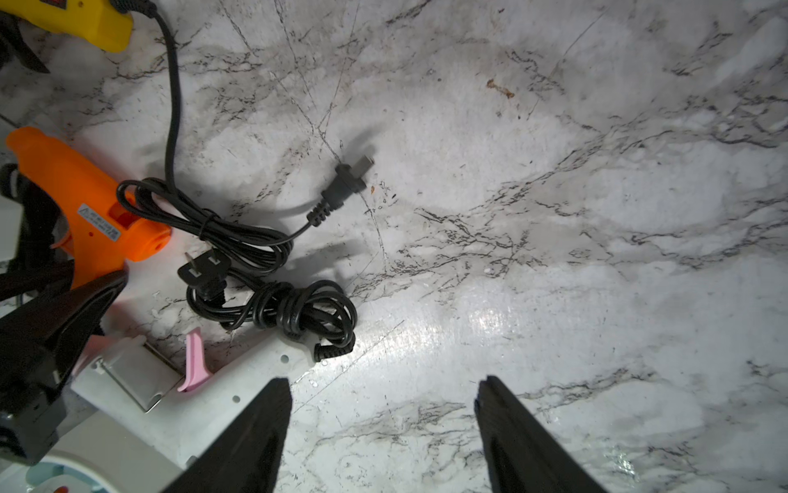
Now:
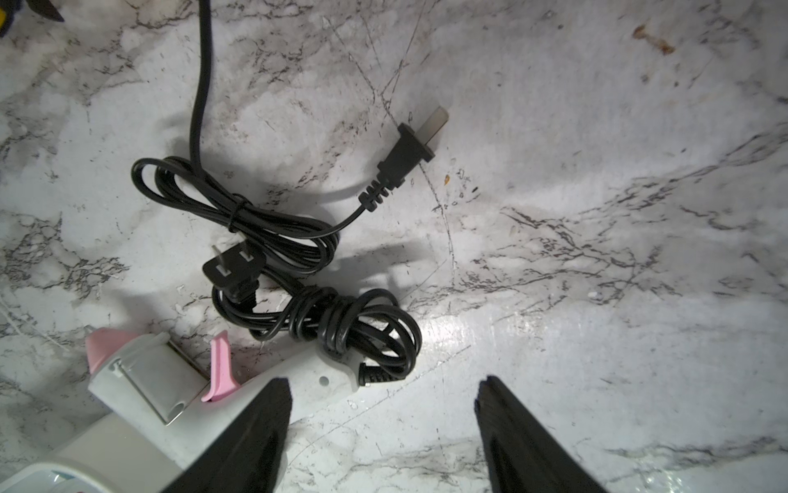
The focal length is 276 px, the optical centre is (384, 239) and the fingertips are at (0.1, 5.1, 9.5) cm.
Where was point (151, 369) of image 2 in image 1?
[130, 366]
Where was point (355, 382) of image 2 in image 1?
[311, 357]
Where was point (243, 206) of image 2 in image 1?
[212, 218]
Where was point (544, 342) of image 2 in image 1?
[458, 312]
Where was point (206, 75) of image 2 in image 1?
[177, 115]
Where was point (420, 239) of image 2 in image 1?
[356, 237]
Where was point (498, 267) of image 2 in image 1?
[417, 254]
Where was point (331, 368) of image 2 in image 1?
[290, 347]
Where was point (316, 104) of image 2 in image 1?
[268, 135]
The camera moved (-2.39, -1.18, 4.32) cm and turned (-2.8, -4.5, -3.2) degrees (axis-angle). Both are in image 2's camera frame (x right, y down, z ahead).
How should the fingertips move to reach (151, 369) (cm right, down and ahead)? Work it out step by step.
In image 1: (130, 366)
Lens distortion: small
Without the rotation = (130, 366) rotated by (2.8, 4.5, 3.2) degrees = (166, 330)
Parallax in y = 330 − 369 = -39 px
Pixels from centre = 330 − 239 = 91 px
Depth = (focal length × move down − pixels from centre × move ahead) ÷ parallax = (276 × (-1.18) − 91 × 4.32) ÷ (-39) = (-325.68 − 393.12) ÷ (-39) = -718.8 ÷ (-39) = 18.4 cm
Right of the camera ≈ -15.6 cm
Down from the camera ≈ 8.1 cm
From the fingertips = (right, down, depth) − fingertips = (-15.6, 8.1, 18.4) − (0.1, 5.1, 9.5) = (-15.7, 3.0, 8.9) cm
Between the fingers? no
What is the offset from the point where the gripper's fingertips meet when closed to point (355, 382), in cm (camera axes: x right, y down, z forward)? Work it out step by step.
In image 1: (311, 357)
Lens distortion: small
Without the rotation = (311, 357) rotated by (2.8, 4.5, 3.2) degrees = (329, 336)
Parallax in y = 336 − 382 = -46 px
Pixels from centre = 336 − 239 = 97 px
Depth = (focal length × move down − pixels from centre × move ahead) ÷ parallax = (276 × (-1.18) − 97 × 4.32) ÷ (-46) = (-325.68 − 419.04) ÷ (-46) = -744.72 ÷ (-46) = 16.2 cm
Right of the camera ≈ -1.7 cm
Down from the camera ≈ 7.8 cm
From the fingertips = (right, down, depth) − fingertips = (-1.7, 7.8, 16.2) − (0.1, 5.1, 9.5) = (-1.8, 2.7, 6.7) cm
Between the fingers? no
